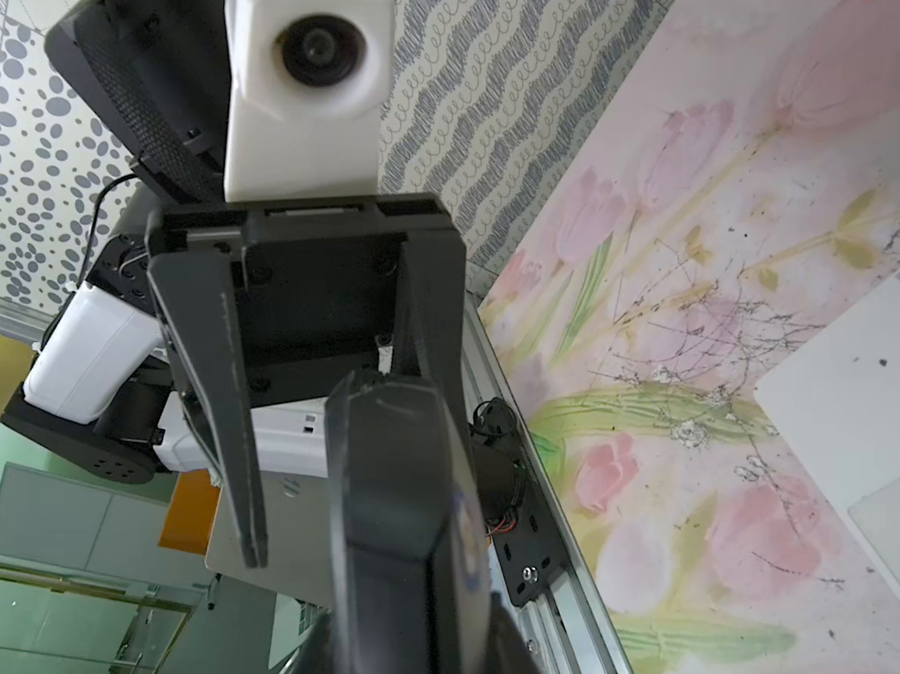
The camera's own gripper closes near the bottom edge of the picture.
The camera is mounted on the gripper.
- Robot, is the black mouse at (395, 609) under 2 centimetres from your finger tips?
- no
